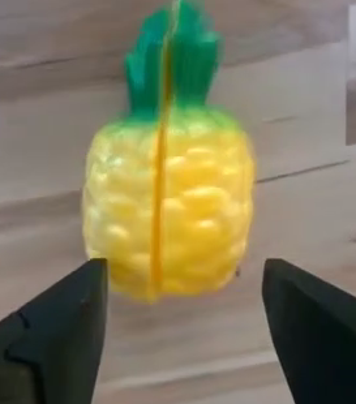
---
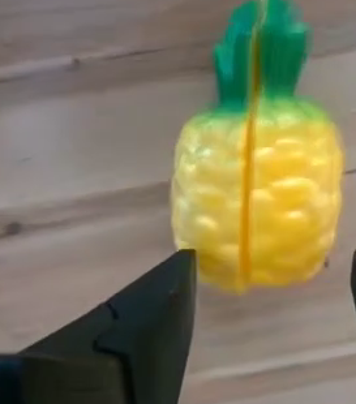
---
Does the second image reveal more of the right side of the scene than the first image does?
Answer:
no
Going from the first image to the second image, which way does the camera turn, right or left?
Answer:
left
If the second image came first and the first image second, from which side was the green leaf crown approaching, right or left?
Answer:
right
